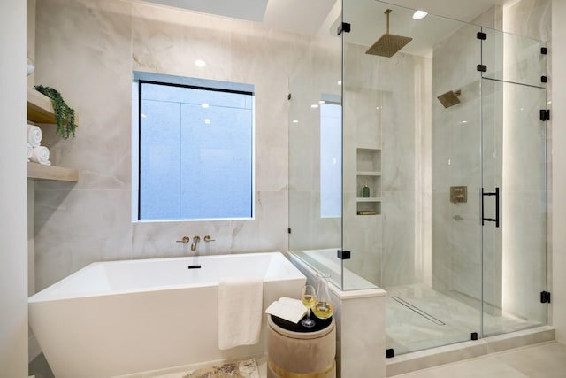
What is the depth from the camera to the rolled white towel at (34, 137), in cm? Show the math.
Edges: (34, 125), (34, 147)
Physical size across the line of sight ≈ 15.2 cm
Size in the image = 147 - 125 = 22 px
Focal length ≈ 250 px
Distance = focal length * physical size / size in the image = 250 * 15.2 / 22 = 172.7 cm
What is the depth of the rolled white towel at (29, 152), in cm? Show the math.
Edges: (28, 142), (29, 161)
Physical size across the line of sight ≈ 13.1 cm
Size in the image = sqrt((29 - 28)^2 + (161 - 142)^2) = 19 px
Distance = focal length * physical size / size in the image = 250 * 13.1 / 19 = 172.4 cm
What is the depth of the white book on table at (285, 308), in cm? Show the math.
Edges: (270, 303), (305, 315)
Physical size across the line of sight ≈ 22.9 cm
Size in the image = sqrt((305 - 270)^2 + (315 - 303)^2) = 37 px
Distance = focal length * physical size / size in the image = 250 * 22.9 / 37 = 154.7 cm
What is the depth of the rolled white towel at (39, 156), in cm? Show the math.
Edges: (29, 156), (49, 156)
Physical size across the line of sight ≈ 14.9 cm
Size in the image = 49 - 29 = 20 px
Distance = focal length * physical size / size in the image = 250 * 14.9 / 20 = 186.2 cm
